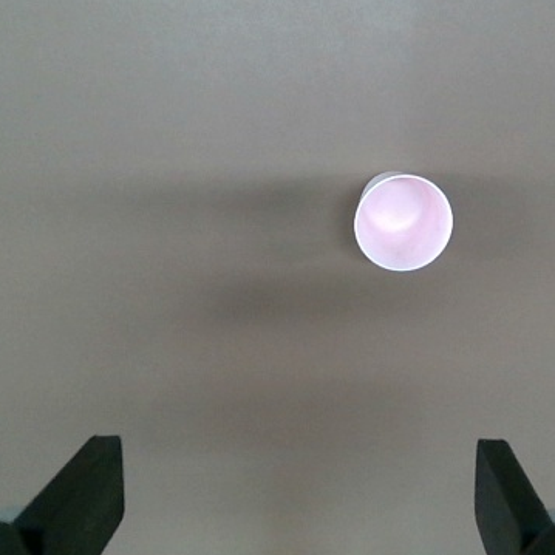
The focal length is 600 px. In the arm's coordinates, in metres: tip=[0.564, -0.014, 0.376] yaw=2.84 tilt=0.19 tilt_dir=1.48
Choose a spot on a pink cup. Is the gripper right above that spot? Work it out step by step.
Pink cup: at (402, 223)
Where the gripper would land: (309, 180)
Error right in the picture ≈ 0.082 m
Error up in the picture ≈ -0.041 m
Picture right, in the arm's axes = (cos(yaw), sin(yaw)) = (cos(2.84), sin(2.84)) = (-0.955, 0.297)
Picture up, in the arm's axes = (-sin(yaw), cos(yaw)) = (-0.297, -0.955)
Move = error right · picture right + error up · picture up = 0.082 · (-0.955, 0.297) + (-0.041) · (-0.297, -0.955) = (-0.066, 0.064) m
Target = tip + move = (0.564, -0.014) + (-0.066, 0.064) = (0.498, 0.050) m
Length of the move = √((-0.066)² + 0.064²) = 0.092 m
Lined up (within 0.02 m)? 0.092 ≥ 0.02, so no
